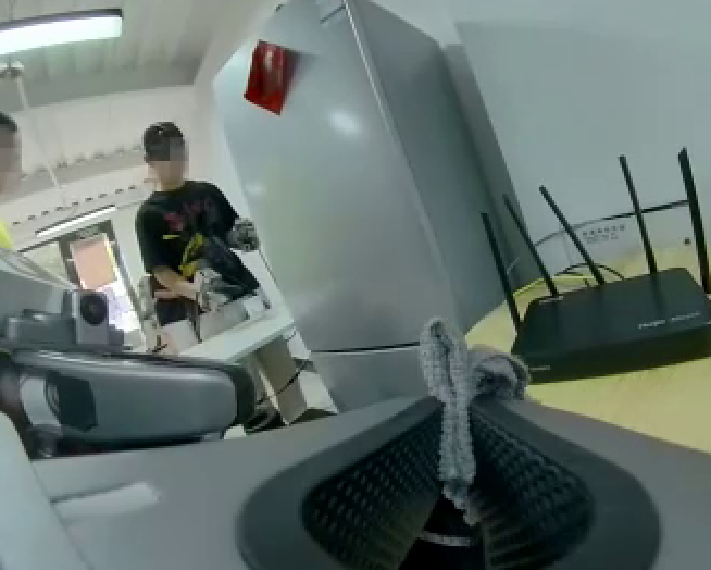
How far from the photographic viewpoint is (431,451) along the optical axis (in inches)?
3.92

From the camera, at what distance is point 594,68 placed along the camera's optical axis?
45.9 centimetres

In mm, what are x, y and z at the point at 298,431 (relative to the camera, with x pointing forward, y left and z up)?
(91, 17, -40)

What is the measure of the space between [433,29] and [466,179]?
572mm

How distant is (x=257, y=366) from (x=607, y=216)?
124.9 centimetres

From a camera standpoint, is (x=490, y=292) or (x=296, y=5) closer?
(x=296, y=5)

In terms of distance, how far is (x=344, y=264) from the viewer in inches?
29.87

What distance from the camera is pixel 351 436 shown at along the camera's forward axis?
0.277 feet

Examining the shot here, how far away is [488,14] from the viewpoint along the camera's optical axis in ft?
1.890

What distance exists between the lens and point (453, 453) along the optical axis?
101 mm

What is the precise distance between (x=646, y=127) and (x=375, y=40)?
600 mm

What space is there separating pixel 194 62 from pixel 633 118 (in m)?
3.302

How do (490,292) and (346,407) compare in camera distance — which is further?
(346,407)

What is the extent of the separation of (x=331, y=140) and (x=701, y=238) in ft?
2.192

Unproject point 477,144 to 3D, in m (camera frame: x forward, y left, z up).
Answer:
(0.930, -0.371, 0.450)

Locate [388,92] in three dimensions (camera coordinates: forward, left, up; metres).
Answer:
(0.591, -0.047, 0.381)

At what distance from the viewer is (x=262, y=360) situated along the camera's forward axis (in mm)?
1281

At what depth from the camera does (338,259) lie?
30.17 inches

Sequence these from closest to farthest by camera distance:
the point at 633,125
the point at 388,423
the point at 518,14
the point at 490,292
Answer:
the point at 388,423 → the point at 633,125 → the point at 518,14 → the point at 490,292

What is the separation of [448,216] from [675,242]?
509 mm

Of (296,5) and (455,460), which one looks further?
(296,5)

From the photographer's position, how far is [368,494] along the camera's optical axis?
0.077m

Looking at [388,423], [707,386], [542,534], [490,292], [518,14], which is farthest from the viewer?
[490,292]
